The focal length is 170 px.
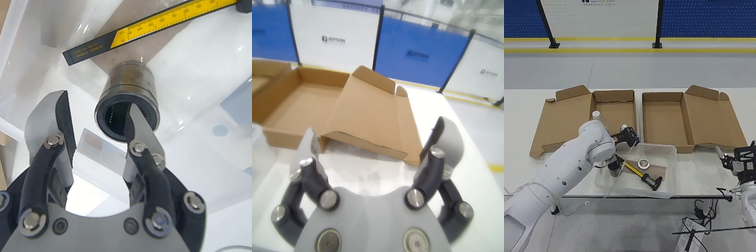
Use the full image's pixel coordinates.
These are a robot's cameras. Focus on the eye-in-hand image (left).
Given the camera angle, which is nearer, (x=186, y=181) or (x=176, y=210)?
(x=176, y=210)

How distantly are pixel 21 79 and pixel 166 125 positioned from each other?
0.559 feet

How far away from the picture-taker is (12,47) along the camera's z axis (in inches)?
3.25

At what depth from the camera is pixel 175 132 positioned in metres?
0.227

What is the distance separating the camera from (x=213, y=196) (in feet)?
0.999

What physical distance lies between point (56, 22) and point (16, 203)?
143 mm

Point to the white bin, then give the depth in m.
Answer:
(30, 10), 0.077 m

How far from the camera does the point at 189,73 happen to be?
178 millimetres

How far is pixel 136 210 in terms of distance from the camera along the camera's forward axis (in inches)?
2.75

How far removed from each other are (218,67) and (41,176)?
183mm

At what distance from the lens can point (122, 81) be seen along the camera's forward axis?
133 mm

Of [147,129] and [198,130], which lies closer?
[147,129]

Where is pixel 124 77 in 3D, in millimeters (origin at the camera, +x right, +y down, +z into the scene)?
(-1, -41, 139)

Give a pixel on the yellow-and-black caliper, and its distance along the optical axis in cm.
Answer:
(196,8), 13.4 cm

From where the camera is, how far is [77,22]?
0.481 ft

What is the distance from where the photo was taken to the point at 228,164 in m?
0.255

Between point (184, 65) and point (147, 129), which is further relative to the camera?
point (184, 65)

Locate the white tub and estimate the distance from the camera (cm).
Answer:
(10, 13), 7.0 cm

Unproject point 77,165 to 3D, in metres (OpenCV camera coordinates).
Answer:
(-0.041, 0.033, 0.138)
